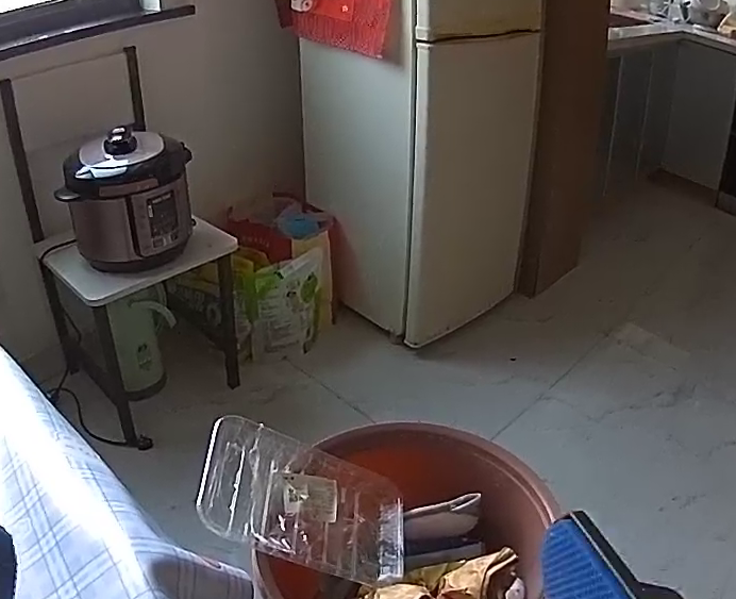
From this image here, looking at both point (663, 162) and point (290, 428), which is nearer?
point (290, 428)

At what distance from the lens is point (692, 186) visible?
298.4 centimetres

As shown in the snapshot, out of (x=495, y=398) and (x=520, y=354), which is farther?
(x=520, y=354)

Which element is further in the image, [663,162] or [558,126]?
[663,162]

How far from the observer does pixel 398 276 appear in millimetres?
1792

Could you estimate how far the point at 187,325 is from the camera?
1872mm

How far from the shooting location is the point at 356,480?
567 millimetres

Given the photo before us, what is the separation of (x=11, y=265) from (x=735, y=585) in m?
1.930

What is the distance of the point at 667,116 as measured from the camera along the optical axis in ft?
9.567

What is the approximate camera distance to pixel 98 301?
4.267ft

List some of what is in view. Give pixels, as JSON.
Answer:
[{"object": "clear plastic clamshell tray", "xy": [297, 508]}, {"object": "round reddish-brown plastic bin", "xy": [411, 583]}]

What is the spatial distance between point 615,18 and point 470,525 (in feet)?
9.167

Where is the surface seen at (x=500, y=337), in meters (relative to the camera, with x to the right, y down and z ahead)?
(0.402, 0.112, 1.955)

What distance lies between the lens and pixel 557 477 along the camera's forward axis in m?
1.495

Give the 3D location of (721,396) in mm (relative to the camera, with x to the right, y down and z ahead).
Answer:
(1074, 271, 1752)

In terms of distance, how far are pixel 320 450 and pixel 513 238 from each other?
1518 millimetres

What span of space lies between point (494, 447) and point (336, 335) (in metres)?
1.358

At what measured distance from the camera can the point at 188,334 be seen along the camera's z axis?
1912 mm
